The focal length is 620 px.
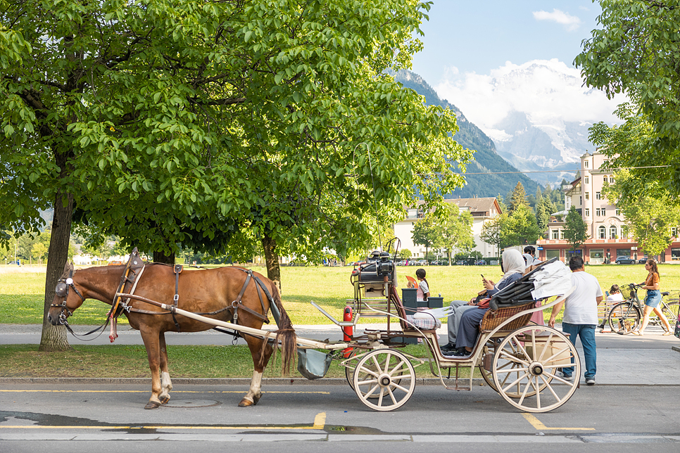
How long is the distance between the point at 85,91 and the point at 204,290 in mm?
5290

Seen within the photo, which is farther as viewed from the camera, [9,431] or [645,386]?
[645,386]

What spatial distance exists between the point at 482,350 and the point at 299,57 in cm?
532

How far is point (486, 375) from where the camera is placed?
892 centimetres

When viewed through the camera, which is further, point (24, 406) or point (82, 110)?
point (82, 110)

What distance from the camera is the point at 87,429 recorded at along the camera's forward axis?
7129 millimetres

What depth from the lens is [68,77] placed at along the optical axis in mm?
11547

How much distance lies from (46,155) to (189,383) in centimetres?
471

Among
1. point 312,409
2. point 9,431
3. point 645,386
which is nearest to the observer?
point 9,431

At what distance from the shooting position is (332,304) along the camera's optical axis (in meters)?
28.1

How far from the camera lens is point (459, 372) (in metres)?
11.2

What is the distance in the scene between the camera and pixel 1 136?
36.2 feet

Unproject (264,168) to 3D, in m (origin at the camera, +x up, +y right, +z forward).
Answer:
(1.11, -1.44, 11.91)

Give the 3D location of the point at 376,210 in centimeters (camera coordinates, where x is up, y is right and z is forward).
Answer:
(26, 60, 1020)

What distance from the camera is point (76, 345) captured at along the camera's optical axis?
14102 mm

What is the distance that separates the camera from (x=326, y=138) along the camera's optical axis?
1148 cm

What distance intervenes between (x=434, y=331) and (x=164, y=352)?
12.3 feet

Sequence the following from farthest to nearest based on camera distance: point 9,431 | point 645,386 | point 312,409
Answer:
point 645,386
point 312,409
point 9,431

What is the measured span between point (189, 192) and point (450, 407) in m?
5.00

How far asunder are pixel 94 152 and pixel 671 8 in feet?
34.4

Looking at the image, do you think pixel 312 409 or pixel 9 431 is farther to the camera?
pixel 312 409

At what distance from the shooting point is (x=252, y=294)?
849 centimetres

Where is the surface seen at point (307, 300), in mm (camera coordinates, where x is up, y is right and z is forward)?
(-3789, -1670, 31859)
